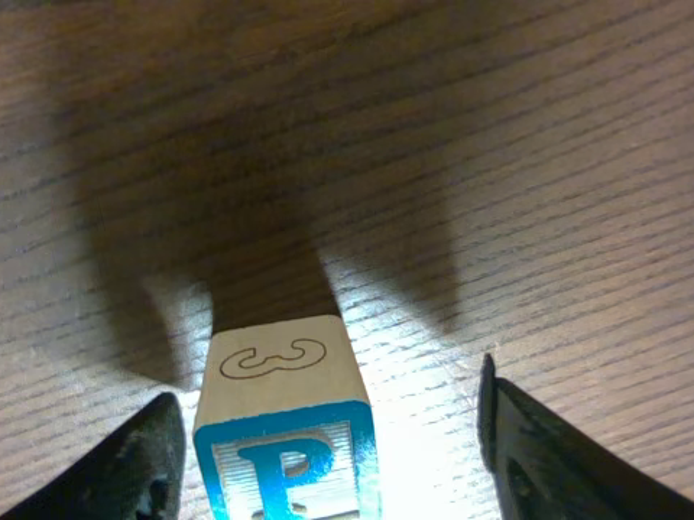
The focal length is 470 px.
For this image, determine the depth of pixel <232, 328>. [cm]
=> Roughly 10.2 cm
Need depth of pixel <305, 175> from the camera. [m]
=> Roughly 0.093 m
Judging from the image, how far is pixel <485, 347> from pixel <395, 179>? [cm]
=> Roughly 4.7 cm
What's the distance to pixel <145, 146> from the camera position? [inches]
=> Roughly 3.4 in
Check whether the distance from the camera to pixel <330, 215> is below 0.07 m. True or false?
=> False
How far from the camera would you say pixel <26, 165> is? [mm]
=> Roughly 83 mm
